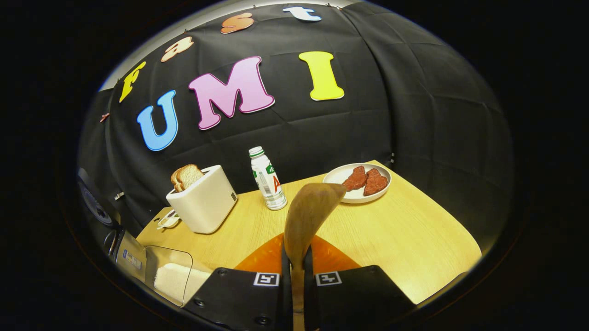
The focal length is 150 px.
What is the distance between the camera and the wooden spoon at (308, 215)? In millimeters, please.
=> 88 millimeters
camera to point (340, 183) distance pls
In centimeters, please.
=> 42.5 centimeters
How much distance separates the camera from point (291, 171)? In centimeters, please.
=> 65.0 centimeters
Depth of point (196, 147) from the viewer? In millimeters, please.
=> 560 millimeters
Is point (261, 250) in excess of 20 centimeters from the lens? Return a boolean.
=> false
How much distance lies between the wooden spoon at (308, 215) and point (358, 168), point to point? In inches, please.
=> 16.3 inches
